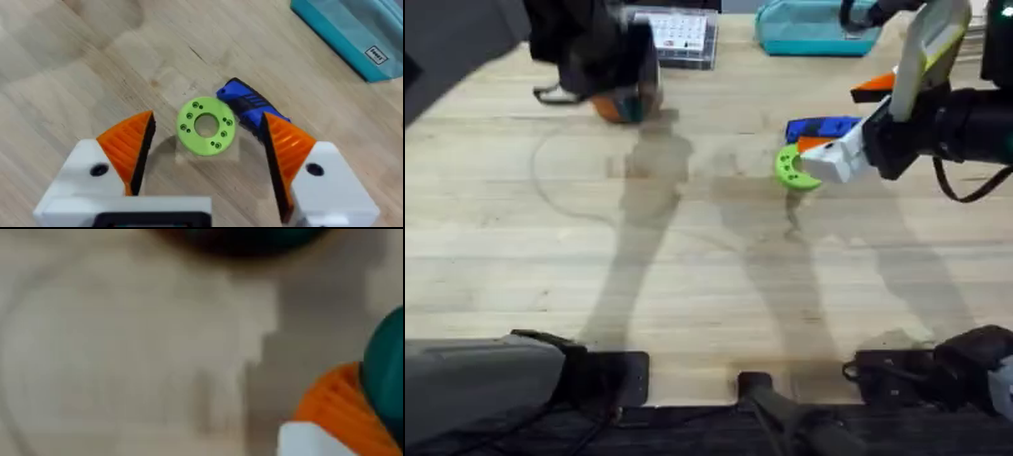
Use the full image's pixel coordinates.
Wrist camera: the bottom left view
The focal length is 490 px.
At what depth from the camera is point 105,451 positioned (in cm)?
34.9

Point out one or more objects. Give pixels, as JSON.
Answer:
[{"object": "vegetable", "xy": [400, 367]}]

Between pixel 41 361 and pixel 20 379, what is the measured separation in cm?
1.8

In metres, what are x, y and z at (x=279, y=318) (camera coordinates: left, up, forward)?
(-0.054, 0.016, 0.340)

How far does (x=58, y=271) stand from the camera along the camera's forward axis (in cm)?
34.6

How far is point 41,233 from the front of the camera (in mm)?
345

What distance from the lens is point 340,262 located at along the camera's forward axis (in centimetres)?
33.6

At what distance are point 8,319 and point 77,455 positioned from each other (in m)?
0.10

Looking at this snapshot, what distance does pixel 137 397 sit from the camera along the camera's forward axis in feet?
1.14

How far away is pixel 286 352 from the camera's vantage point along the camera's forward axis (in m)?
0.34

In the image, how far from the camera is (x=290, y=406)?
342mm

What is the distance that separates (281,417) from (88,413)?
134mm

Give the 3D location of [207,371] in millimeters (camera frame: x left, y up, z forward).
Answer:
(-5, -20, 344)

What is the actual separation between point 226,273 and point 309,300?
60mm

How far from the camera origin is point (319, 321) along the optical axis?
0.34 m
